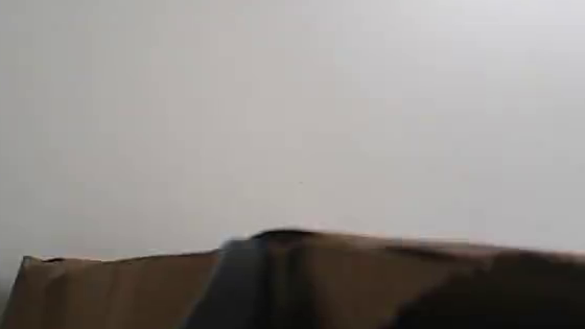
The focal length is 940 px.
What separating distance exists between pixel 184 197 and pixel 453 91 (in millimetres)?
132

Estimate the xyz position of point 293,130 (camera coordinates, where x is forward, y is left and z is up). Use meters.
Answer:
(0.375, 0.000, 0.014)

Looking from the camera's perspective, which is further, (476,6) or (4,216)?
(476,6)

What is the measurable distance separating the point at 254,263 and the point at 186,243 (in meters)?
0.249

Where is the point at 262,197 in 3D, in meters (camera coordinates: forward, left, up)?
(0.370, 0.012, -0.013)

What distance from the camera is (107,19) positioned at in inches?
13.45

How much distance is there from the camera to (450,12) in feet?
1.345

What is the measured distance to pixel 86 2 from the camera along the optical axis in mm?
338

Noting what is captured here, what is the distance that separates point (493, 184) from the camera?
0.419 metres

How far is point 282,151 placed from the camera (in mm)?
374

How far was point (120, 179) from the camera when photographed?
13.57 inches

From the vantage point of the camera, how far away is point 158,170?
1.151 feet

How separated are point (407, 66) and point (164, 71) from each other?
4.29 inches

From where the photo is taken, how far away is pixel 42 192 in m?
0.332

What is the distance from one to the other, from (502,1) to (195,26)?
14.9cm

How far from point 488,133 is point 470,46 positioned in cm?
3.9

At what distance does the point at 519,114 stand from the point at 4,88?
226 mm

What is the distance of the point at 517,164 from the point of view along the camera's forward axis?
0.425 meters

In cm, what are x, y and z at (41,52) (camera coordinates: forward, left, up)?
(33.1, 8.9, 4.0)
